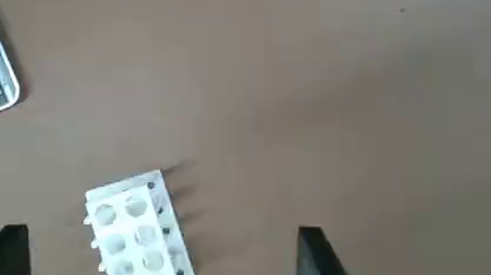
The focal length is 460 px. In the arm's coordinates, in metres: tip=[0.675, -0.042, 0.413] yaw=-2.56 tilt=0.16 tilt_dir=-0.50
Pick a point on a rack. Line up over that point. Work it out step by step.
Rack: at (147, 261)
Where the gripper would land: (215, 130)
Gap right in the picture ≈ -0.068 m
Gap up in the picture ≈ -0.130 m
Picture right, in the arm's axes = (cos(yaw), sin(yaw)) = (cos(-2.56), sin(-2.56)) = (-0.836, -0.549)
Picture up, in the arm's axes = (-sin(yaw), cos(yaw)) = (0.549, -0.836)
Move = gap right × picture right + gap up × picture up = -0.068 × (-0.836, -0.549) + (-0.130) × (0.549, -0.836) = (-0.015, 0.146) m
Target = tip + move = (0.675, -0.042) + (-0.015, 0.146) = (0.660, 0.104) m
Distance to move = √((-0.015)² + 0.146²) = 0.147 m
Lined up already (within 0.02 m)? 0.147 ≥ 0.02, so no
